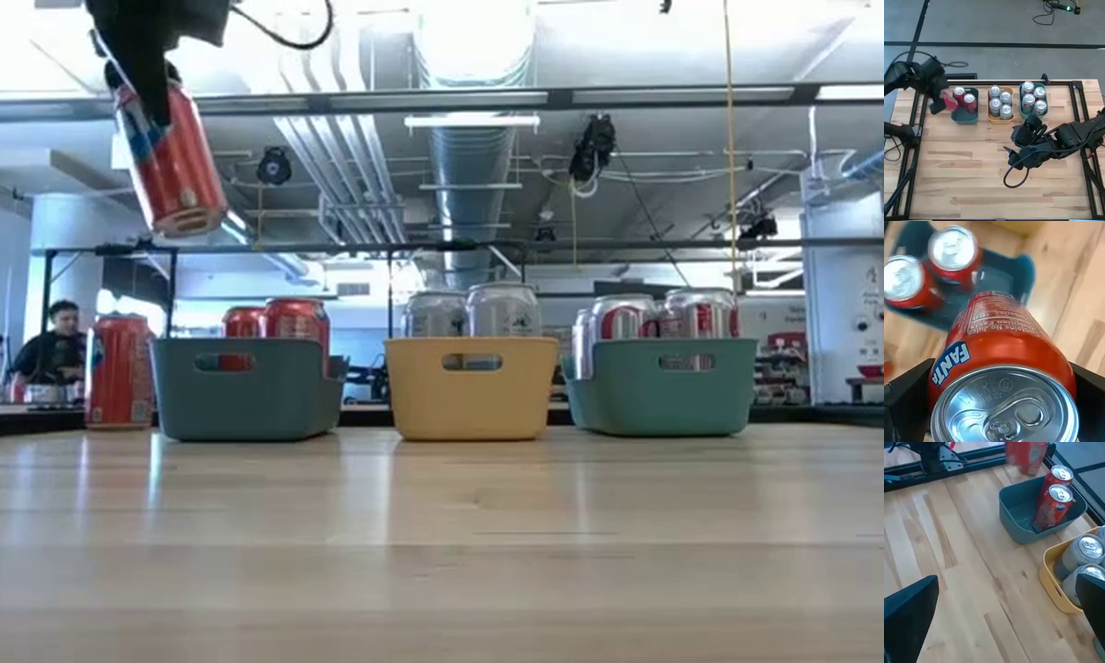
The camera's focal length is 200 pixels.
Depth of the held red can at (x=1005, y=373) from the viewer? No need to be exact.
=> Looks like 66 millimeters.
